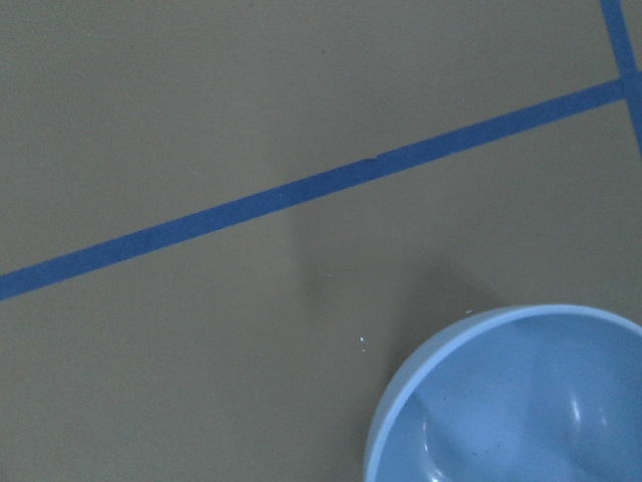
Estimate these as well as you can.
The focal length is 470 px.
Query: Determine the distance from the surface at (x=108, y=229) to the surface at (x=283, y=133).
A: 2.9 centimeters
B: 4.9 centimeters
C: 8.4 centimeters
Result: C
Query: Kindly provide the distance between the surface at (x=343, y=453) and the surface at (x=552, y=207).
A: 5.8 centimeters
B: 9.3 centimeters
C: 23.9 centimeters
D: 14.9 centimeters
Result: D
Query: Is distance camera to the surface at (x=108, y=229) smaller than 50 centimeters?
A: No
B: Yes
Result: B
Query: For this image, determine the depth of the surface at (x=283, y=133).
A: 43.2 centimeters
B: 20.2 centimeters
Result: B
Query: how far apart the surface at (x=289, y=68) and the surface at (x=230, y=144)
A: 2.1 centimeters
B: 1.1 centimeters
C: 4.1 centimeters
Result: C
